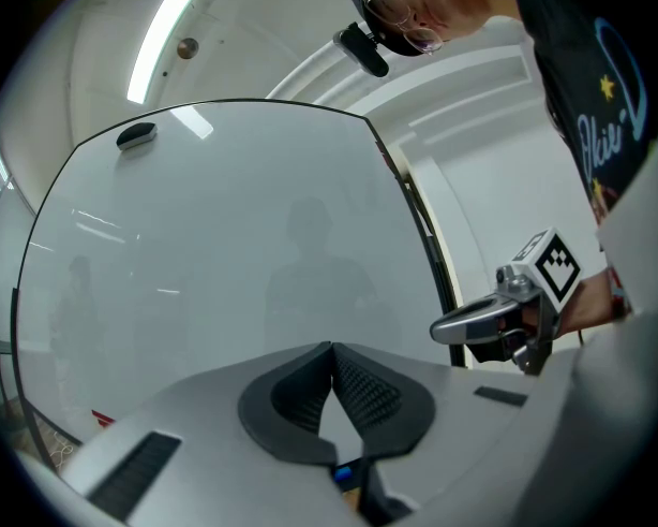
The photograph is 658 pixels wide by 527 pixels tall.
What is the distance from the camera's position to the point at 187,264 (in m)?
0.191

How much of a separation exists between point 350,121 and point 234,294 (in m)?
0.603

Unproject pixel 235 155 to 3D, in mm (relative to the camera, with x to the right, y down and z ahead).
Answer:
(-193, -223, 269)

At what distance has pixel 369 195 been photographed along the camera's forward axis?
33.2 centimetres

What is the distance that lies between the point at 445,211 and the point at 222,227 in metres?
0.715

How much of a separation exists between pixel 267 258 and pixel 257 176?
165mm

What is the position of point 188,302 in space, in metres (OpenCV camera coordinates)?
(-0.193, 0.053, 0.178)

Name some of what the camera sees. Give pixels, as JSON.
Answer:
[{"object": "blue cap", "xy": [341, 474]}]

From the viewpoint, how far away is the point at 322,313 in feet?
0.752

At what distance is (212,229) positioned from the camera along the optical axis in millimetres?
217

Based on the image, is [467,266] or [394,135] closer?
[467,266]

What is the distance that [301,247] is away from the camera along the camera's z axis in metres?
0.251

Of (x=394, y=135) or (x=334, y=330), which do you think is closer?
(x=334, y=330)

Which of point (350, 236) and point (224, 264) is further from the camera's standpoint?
point (350, 236)

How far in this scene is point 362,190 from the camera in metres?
0.332

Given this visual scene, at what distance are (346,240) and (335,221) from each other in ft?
0.134

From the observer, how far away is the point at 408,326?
0.864 feet

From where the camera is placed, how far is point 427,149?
60.8 centimetres
